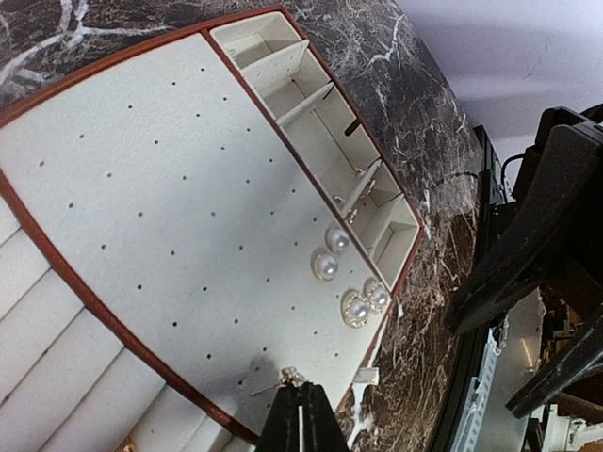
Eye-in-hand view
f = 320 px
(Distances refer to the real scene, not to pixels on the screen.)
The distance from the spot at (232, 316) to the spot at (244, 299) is 0.3 in.
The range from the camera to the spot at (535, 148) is 4.4 in.
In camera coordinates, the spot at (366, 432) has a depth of 6.2 in.
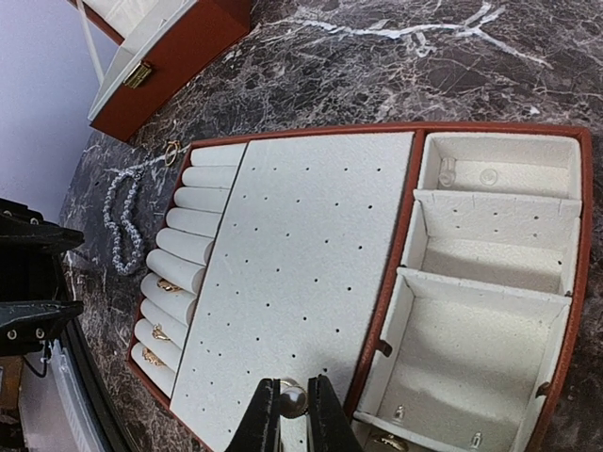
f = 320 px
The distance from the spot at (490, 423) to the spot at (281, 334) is 3.2 in.
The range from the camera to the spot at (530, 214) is 3.0 in.
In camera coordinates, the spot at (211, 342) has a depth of 5.4 in.
